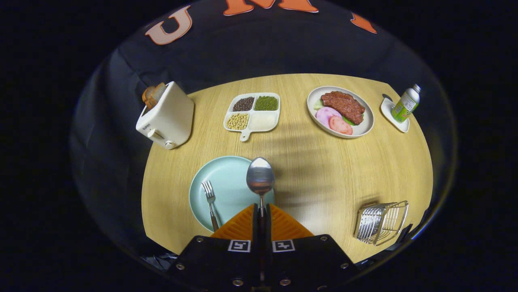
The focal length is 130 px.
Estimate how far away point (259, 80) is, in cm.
47.5
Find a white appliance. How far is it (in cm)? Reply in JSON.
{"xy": [164, 123], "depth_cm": 28.0}
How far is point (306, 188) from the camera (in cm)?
26.7
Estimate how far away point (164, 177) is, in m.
0.36
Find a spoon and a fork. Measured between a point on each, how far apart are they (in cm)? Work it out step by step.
Spoon: at (260, 187), depth ≈ 14.6 cm
Fork: at (207, 187), depth ≈ 29.7 cm
Difference across the image ≈ 14.3 cm
Depth difference = 29.7 − 14.6 = 15.1 cm
Total distance = √(difference across the image² + depth difference²) = √(14.3² + 15.1²) = 20.8 cm
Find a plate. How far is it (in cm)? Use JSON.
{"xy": [223, 170], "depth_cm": 31.1}
